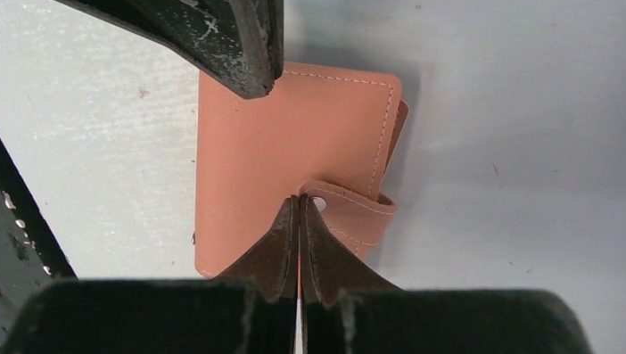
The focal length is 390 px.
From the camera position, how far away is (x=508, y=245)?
0.556ft

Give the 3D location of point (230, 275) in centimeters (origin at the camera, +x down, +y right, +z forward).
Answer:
(2.0, -1.7, 8.0)

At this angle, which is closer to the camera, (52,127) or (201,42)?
(201,42)

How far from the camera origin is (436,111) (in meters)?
0.15

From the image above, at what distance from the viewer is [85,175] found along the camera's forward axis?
0.19m

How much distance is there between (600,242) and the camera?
0.16 meters

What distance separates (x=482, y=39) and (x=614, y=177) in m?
0.08

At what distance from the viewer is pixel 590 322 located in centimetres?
18.3

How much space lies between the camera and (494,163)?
0.500ft

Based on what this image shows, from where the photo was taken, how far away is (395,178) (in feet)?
0.53

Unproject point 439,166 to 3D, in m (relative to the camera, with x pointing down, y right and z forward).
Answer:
(-0.004, 0.051, 0.156)

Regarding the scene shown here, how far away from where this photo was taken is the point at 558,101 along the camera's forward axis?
137 mm

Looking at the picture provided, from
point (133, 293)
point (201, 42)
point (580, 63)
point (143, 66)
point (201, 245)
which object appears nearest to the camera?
point (133, 293)

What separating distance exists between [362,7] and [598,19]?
76mm

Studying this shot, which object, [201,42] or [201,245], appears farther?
[201,245]

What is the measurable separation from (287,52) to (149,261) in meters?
0.14

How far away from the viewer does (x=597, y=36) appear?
126 millimetres

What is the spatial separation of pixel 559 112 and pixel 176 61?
5.79 inches

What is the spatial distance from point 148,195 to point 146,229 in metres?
0.02

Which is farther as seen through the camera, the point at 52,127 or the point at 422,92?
the point at 52,127

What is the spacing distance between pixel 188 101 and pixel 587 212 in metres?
0.17

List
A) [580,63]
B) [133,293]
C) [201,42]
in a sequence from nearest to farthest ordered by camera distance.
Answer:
[133,293]
[201,42]
[580,63]

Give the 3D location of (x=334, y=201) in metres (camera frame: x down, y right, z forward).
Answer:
(0.009, 0.008, 0.149)
